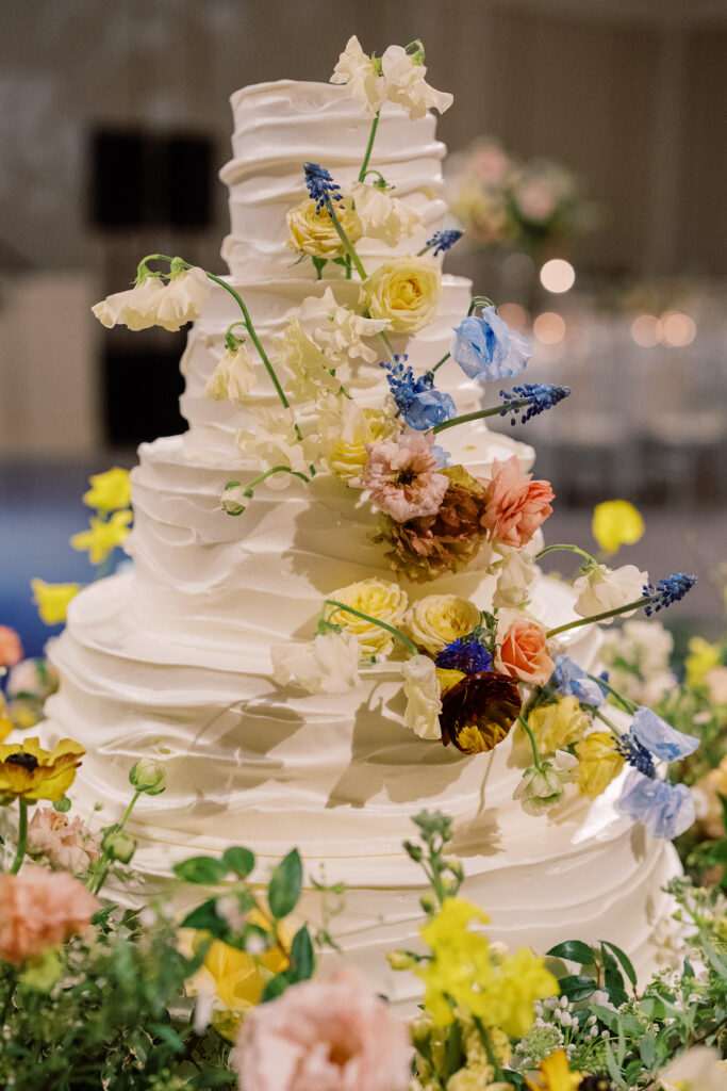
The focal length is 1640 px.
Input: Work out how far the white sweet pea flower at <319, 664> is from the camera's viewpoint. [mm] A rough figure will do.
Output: 971 mm.
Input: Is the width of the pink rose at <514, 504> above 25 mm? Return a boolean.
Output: True
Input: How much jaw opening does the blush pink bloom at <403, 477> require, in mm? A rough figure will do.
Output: 51 mm.
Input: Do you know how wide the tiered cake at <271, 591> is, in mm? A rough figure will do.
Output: 342 mm.
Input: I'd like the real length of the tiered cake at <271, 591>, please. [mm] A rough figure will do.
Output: 612 mm.
